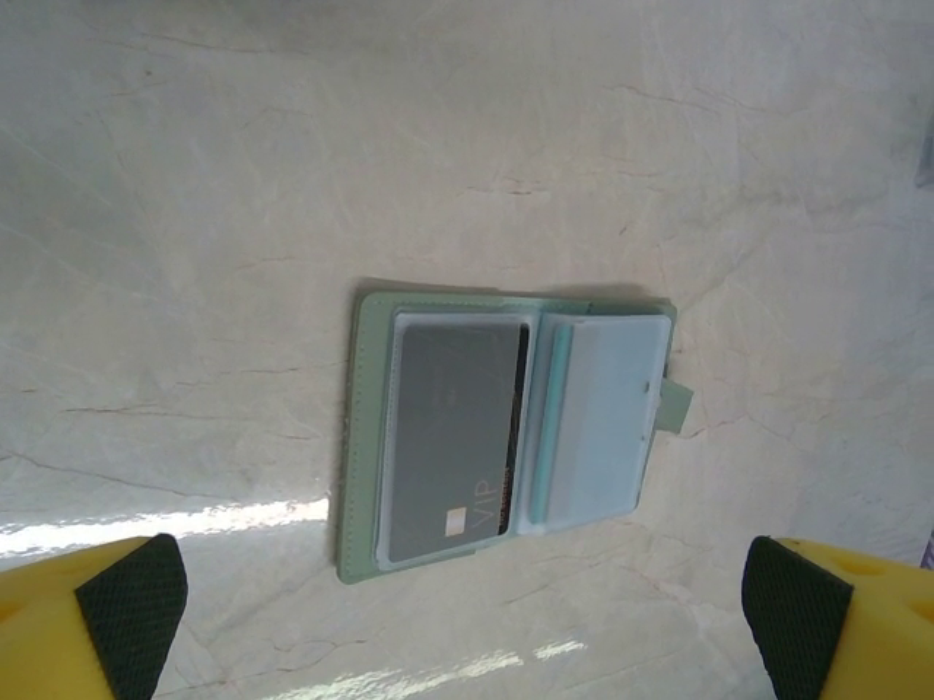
Real-world size check: is the grey credit card or the floppy sage-green bifold card holder at [507, 414] larger? -> the floppy sage-green bifold card holder
For the floppy sage-green bifold card holder at [507, 414] to reach the location of the grey credit card at [461, 371], what distances along the camera's left/right, up/down and forward/back are needed? -> left: 17 millimeters, up: 17 millimeters, back: 15 millimeters
